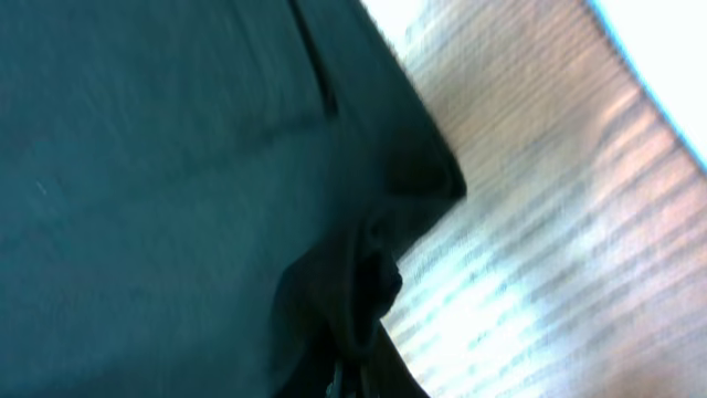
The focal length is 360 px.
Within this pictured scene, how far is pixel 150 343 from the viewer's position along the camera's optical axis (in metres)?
0.165

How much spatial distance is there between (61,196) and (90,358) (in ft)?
0.271

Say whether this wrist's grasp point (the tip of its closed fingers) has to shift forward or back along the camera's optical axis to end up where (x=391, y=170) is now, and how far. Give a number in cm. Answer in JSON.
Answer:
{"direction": "forward", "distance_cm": 3.5}

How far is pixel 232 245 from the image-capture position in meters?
0.145

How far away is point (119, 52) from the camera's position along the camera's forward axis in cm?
12.6

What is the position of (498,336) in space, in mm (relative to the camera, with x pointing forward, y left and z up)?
(143, -60, -56)

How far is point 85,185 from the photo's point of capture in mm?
143

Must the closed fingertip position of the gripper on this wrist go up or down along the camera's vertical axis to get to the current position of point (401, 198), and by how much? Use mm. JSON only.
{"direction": "up", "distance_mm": 34}

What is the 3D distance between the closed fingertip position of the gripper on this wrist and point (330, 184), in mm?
55

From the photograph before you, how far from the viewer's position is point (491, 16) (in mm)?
112

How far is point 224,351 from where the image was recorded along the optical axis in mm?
163

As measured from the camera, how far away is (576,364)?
14.1cm

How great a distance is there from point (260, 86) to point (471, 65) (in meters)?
0.072

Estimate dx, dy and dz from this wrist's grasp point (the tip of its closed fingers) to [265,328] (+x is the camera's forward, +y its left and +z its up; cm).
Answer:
(6.2, 3.7, -2.3)

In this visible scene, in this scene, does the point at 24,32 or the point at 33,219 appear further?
the point at 33,219

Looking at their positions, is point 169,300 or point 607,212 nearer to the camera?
point 607,212

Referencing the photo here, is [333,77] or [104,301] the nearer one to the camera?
[333,77]

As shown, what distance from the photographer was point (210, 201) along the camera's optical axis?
14.0cm

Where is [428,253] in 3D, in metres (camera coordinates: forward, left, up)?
(0.138, -0.030, -0.022)

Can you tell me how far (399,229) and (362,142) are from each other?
35mm

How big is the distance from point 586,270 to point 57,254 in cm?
21.5

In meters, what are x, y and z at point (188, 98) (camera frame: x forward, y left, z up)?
(0.128, 0.058, 0.035)

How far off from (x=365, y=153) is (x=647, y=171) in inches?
3.71

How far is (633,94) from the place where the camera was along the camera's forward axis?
11.2 centimetres

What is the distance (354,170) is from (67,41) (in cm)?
11.3
